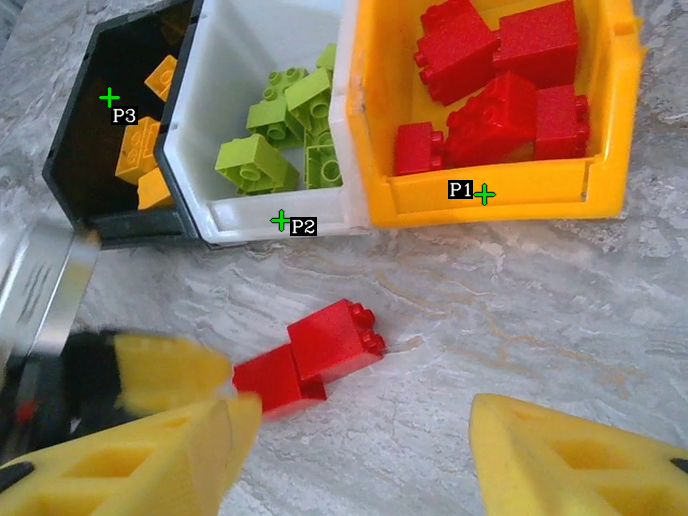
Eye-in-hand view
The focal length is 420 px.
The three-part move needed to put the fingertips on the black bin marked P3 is twenty centimetres left, five centimetres up and thirty centimetres forward.
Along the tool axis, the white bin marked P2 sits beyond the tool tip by seventeen centimetres.
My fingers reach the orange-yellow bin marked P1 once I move seven centimetres right, one centimetre up and thirteen centimetres forward.
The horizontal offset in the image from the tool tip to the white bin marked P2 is four centimetres left.
